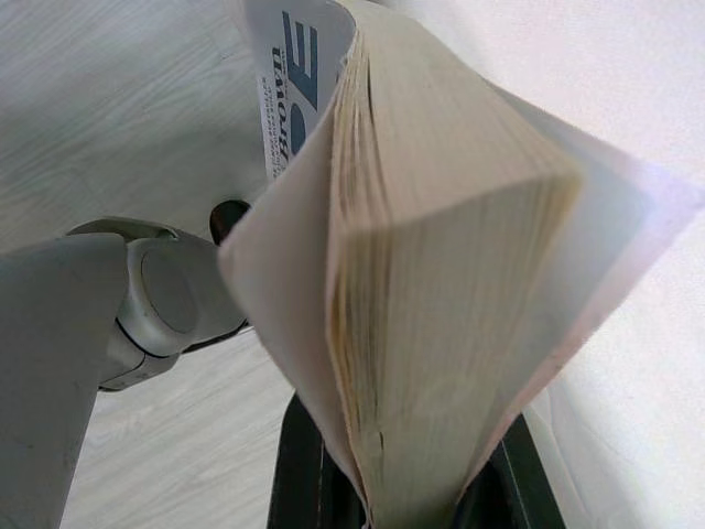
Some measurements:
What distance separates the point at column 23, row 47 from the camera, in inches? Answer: 21.8 in
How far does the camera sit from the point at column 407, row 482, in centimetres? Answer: 6.3 cm
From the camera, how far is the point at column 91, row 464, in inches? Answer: 26.9 in
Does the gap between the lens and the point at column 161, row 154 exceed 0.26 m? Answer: yep
